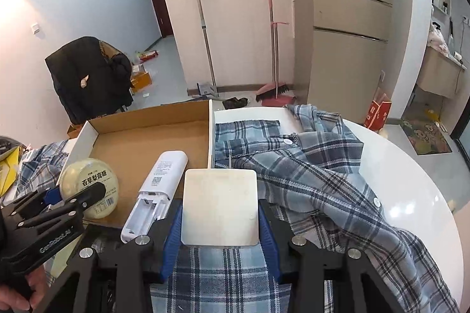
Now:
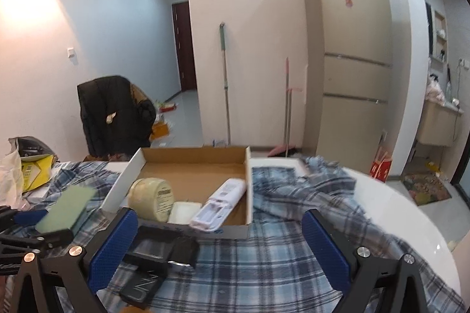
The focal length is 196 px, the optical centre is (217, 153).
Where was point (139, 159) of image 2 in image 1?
[88, 133]
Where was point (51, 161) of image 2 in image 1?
[18, 154]
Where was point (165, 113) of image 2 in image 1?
[145, 62]
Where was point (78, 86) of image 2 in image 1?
[46, 59]
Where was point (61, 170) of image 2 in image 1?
[23, 164]
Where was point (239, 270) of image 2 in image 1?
[201, 280]
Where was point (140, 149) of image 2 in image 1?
[88, 121]
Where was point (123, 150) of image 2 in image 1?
[103, 111]
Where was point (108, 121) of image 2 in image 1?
[83, 85]
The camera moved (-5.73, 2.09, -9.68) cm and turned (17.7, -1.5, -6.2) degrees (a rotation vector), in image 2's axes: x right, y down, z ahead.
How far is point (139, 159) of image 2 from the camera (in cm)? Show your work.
Match in image 1: (88, 133)
Lens distortion: too large to triangulate
Depth by eye ≈ 40.4 cm
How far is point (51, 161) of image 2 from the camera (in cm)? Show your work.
Match in image 1: (18, 154)
Lens distortion: too large to triangulate
Depth by eye ≈ 43.9 cm
